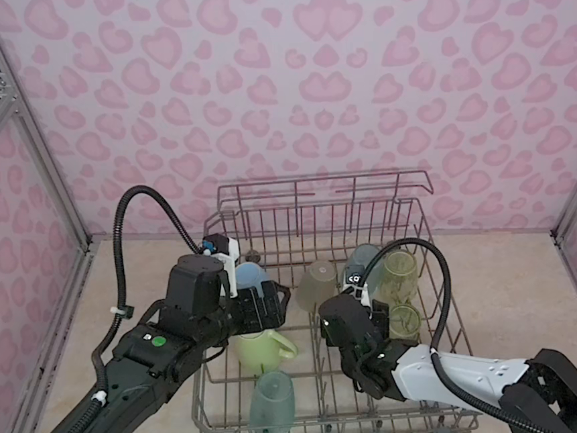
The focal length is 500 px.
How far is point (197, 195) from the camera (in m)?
1.168
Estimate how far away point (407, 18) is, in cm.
88.4
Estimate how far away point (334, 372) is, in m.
0.958
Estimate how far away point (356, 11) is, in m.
0.880
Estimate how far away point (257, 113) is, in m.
1.019
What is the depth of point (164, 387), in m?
0.548
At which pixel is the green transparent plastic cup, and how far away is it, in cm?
(399, 280), 100.5 cm
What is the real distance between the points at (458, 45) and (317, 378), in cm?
67.1
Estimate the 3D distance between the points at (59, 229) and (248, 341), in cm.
60.0
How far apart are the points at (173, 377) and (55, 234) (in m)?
0.759
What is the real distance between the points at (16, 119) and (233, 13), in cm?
47.4
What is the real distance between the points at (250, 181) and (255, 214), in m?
0.107
